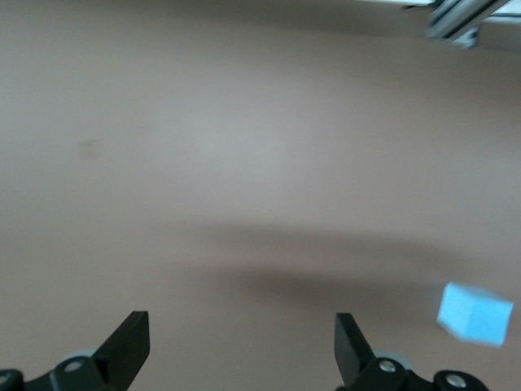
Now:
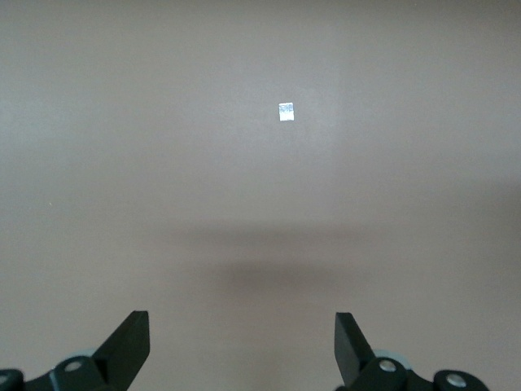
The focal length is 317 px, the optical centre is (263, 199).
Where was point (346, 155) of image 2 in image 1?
[156, 206]
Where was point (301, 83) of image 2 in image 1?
[112, 122]
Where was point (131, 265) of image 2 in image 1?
out of view
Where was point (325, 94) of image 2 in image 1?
[137, 137]
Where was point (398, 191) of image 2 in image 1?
[211, 251]
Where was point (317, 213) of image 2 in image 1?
[121, 267]
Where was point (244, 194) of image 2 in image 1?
[41, 237]
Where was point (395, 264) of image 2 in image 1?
[204, 331]
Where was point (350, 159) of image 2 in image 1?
[160, 211]
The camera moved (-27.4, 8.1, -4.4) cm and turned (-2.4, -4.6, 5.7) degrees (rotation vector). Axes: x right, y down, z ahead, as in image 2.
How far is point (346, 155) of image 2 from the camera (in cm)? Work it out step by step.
Match in image 1: (156, 206)
Lens distortion: small
Corrected for the turn = (156, 206) rotated by (2.4, 4.6, -5.7) degrees = (184, 202)
Parallax in x = 184 - 346 = -162 px
Pixels from centre = 184 - 263 = -79 px
Depth = (focal length * move right - pixels from centre * move ahead) / parallax = (317 * (-27.4) - (-79) * (-4.4)) / (-162) = (-8685.8 - 347.6) / (-162) = -9033.4 / (-162) = 55.8 cm
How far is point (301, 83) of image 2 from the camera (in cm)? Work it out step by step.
Match in image 1: (112, 122)
Lens distortion: small
Corrected for the turn = (112, 122) rotated by (2.4, 4.6, -5.7) degrees = (134, 125)
Parallax in x = 134 - 301 = -167 px
Pixels from centre = 134 - 263 = -129 px
Depth = (focal length * move right - pixels from centre * move ahead) / parallax = (317 * (-27.4) - (-129) * (-4.4)) / (-167) = (-8685.8 - 567.6) / (-167) = -9253.4 / (-167) = 55.4 cm
